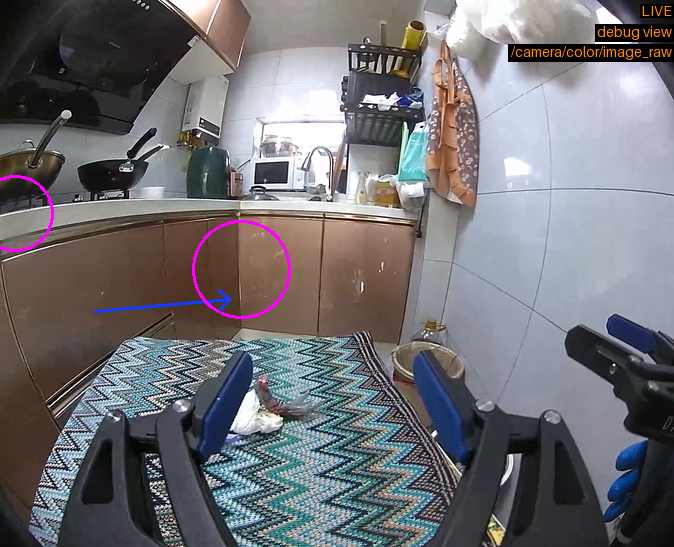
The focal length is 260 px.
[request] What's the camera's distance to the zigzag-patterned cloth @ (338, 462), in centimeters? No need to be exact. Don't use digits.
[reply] twenty-eight centimetres
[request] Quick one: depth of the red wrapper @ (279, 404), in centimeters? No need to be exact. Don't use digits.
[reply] thirty-four centimetres
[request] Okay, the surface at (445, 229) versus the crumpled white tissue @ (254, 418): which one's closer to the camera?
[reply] the crumpled white tissue @ (254, 418)
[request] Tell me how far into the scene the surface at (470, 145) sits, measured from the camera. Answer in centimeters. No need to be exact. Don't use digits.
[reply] seventy-six centimetres
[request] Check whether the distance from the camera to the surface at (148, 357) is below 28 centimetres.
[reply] no
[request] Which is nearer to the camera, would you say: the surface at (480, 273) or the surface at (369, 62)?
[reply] the surface at (480, 273)
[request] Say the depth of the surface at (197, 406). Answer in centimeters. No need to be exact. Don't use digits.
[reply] seven centimetres
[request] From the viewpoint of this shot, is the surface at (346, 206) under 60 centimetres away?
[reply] no
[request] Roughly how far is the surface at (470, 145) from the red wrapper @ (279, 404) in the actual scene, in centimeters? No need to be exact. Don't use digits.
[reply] one hundred centimetres
